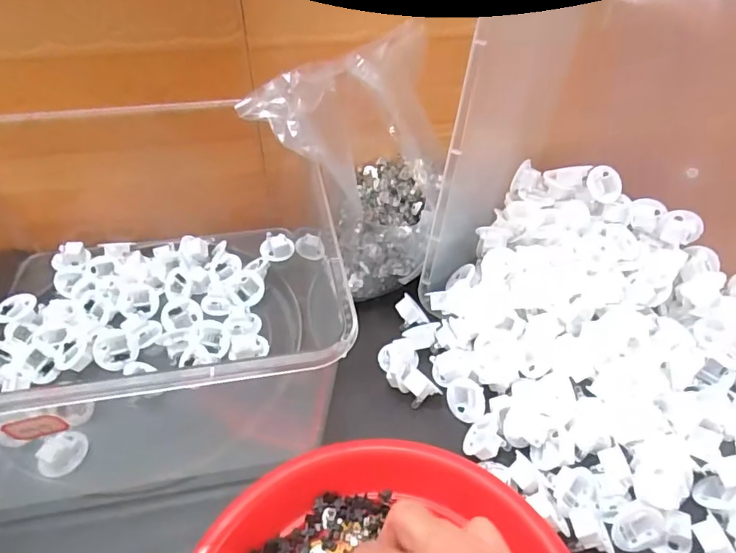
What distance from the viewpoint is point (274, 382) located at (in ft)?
1.329

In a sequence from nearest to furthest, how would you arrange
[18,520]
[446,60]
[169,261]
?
[18,520], [446,60], [169,261]

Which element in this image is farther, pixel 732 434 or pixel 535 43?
pixel 535 43

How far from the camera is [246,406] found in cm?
39.9

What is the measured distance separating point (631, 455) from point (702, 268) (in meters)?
0.187

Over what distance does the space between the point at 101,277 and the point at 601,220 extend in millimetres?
454

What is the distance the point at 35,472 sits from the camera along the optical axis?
35.9 cm

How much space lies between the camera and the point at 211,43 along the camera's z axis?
0.443m

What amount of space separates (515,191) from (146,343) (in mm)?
353

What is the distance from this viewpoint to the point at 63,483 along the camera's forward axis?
0.356 meters

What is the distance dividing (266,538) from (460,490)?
12.7cm

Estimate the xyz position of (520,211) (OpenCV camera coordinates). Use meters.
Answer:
(0.134, -0.057, 0.457)

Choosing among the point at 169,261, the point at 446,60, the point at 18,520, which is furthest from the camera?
the point at 169,261

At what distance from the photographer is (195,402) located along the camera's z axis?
1.308 ft

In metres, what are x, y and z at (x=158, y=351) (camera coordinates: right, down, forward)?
(-0.178, 0.064, 0.442)

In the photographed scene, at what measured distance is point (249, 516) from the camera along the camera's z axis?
1.058 feet

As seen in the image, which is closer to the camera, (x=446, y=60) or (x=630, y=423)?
(x=630, y=423)

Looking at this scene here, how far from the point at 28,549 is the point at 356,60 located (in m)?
0.391

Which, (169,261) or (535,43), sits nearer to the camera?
(535,43)

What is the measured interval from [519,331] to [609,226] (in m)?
0.130

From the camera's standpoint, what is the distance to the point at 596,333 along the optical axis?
0.410 m

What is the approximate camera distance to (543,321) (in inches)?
16.45

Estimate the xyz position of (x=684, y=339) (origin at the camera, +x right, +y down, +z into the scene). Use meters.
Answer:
(0.258, 0.051, 0.423)
